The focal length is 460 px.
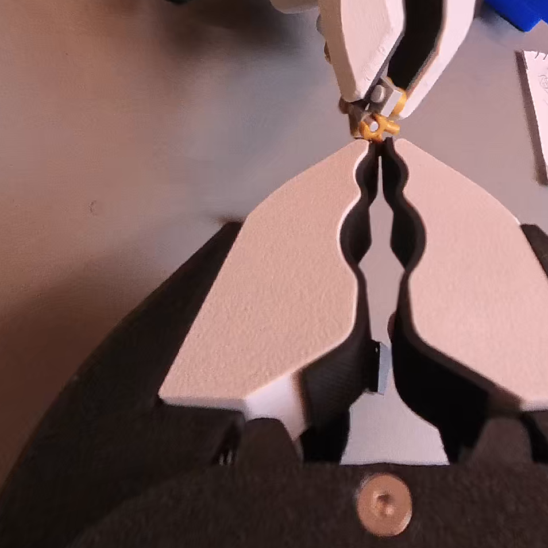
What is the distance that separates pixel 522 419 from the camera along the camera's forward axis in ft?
0.20

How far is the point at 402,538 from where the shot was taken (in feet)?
0.17

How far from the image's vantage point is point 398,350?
0.08m

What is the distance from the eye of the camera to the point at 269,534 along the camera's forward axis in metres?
0.06

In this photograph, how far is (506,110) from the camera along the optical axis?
229mm

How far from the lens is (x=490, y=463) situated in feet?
0.19

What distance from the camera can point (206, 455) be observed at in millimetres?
67

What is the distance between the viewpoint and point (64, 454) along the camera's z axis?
7.1 cm

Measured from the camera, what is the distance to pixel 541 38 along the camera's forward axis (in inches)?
9.77
